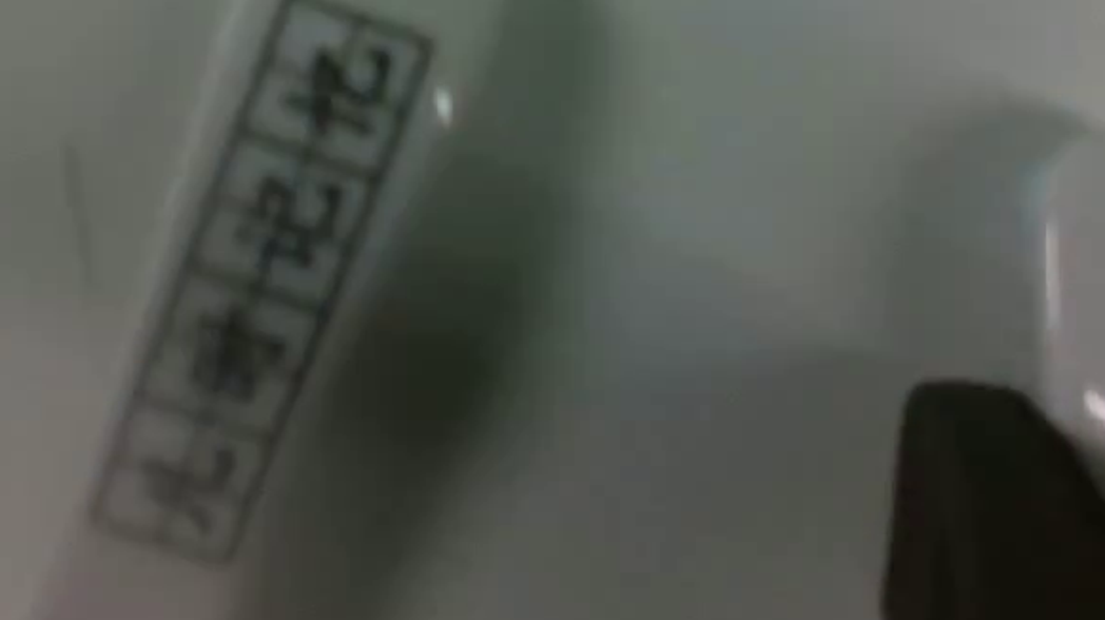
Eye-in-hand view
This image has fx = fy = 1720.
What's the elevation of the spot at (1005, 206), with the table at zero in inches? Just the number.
0.0
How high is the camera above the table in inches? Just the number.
5.0
